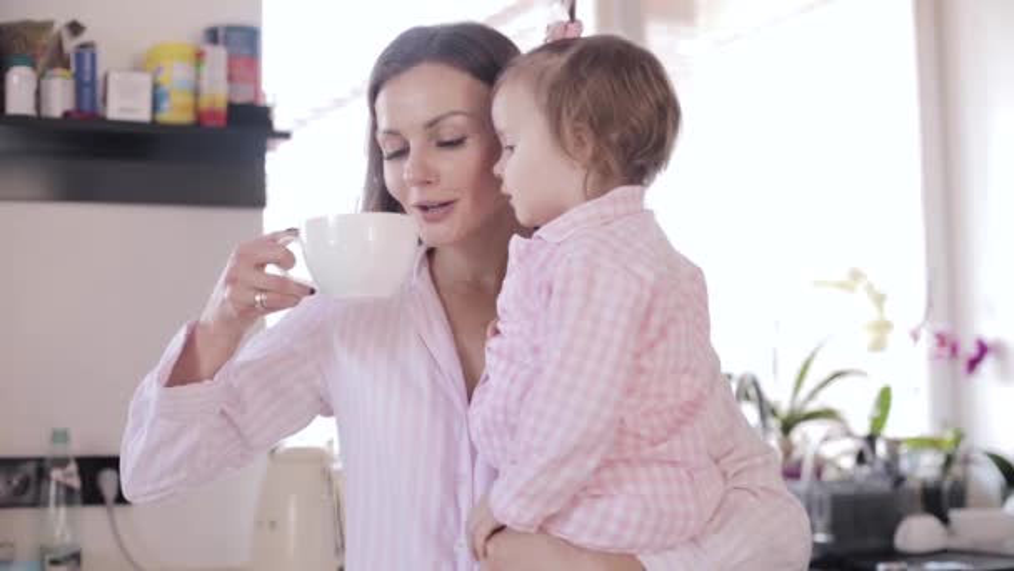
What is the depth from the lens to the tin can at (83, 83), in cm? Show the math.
Opposite edges: (84, 41), (86, 116)
Actual span across the view: about 15.2 cm
Apparent span = sqrt((86 - 84)^2 + (116 - 41)^2) = 75 px
Focal length: about 1230 px
Depth = focal length * actual span / apparent span = 1230 * 15.2 / 75 = 249.3 cm
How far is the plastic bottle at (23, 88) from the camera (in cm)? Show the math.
Opposite edges: (21, 53), (19, 115)
Actual span across the view: about 12.4 cm
Apparent span = sqrt((21 - 19)^2 + (115 - 53)^2) = 62 px
Depth = focal length * actual span / apparent span = 1230 * 12.4 / 62 = 246.0 cm
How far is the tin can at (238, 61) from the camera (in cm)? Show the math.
Opposite edges: (233, 23), (233, 103)
Actual span across the view: about 17.0 cm
Apparent span = 103 - 23 = 80 px
Depth = focal length * actual span / apparent span = 1230 * 17.0 / 80 = 261.4 cm
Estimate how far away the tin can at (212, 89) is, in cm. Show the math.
Opposite edges: (215, 44), (211, 126)
Actual span across the view: about 17.1 cm
Apparent span = sqrt((215 - 211)^2 + (126 - 44)^2) = 82 px
Depth = focal length * actual span / apparent span = 1230 * 17.1 / 82 = 256.5 cm
